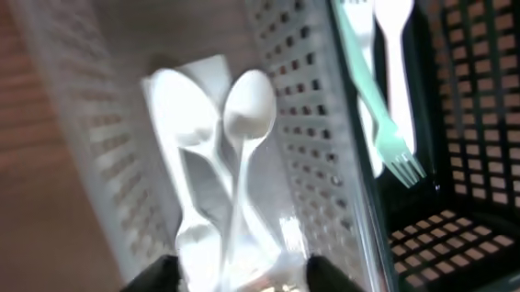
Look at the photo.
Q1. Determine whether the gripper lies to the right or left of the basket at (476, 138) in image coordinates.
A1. left

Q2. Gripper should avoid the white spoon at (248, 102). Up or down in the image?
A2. down

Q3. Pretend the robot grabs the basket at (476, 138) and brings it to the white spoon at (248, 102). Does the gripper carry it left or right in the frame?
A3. left

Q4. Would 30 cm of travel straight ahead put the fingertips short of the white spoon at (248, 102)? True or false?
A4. false

